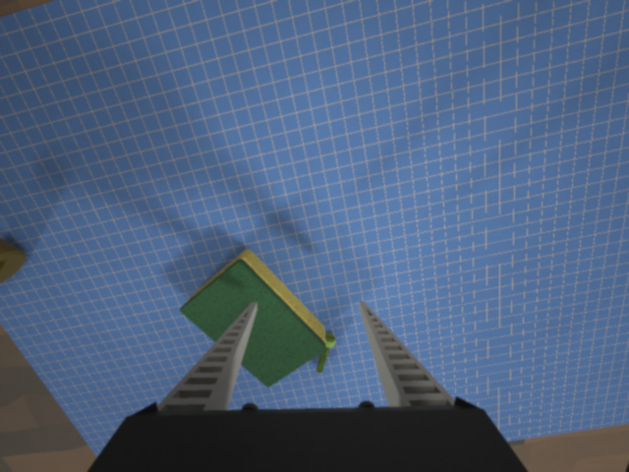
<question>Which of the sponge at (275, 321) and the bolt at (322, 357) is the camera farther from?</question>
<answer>the bolt</answer>
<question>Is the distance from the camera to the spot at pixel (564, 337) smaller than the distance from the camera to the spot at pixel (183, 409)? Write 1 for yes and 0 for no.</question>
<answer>0</answer>
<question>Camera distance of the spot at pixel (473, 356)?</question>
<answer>about 8.4 inches</answer>
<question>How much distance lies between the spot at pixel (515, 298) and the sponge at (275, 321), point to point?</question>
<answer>about 7.5 inches</answer>
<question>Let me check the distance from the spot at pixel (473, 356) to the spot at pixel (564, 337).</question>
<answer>about 3.0 inches</answer>
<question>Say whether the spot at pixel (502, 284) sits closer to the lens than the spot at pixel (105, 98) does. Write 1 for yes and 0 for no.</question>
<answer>0</answer>
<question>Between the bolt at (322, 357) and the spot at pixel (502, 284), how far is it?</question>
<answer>about 6.1 inches</answer>
